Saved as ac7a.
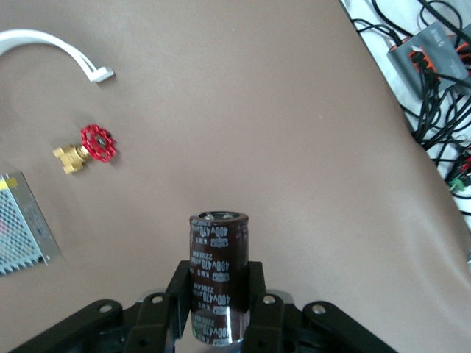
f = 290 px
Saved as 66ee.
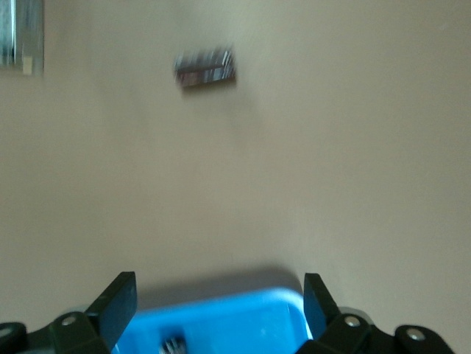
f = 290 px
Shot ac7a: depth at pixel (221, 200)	43 centimeters.
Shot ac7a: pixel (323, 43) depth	41 centimeters.
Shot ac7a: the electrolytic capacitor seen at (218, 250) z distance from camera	13 centimeters.
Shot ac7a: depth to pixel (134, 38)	38 centimeters.
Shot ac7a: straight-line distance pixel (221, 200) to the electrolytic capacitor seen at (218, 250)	30 centimeters.
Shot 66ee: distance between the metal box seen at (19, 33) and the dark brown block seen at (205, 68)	19 centimeters.
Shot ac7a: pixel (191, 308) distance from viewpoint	14 centimeters.
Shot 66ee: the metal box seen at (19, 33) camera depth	29 centimeters.
